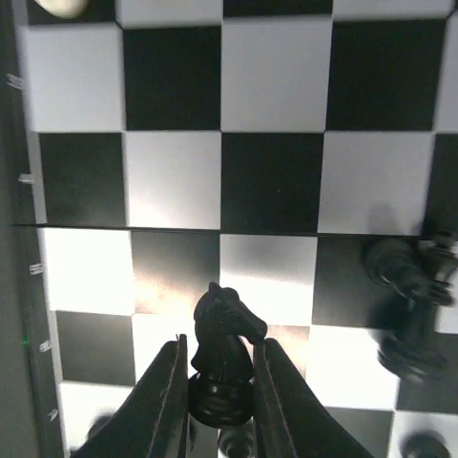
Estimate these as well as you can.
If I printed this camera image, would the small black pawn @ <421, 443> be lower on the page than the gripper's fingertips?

Yes.

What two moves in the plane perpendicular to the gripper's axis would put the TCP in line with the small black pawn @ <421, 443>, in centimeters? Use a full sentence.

The alignment correction needed for the small black pawn @ <421, 443> in the tool frame is 7.2 centimeters to the right and 5.3 centimeters down.

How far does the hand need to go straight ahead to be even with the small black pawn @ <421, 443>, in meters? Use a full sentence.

The approach depth from the fingertips to the small black pawn @ <421, 443> is about 0.014 meters.

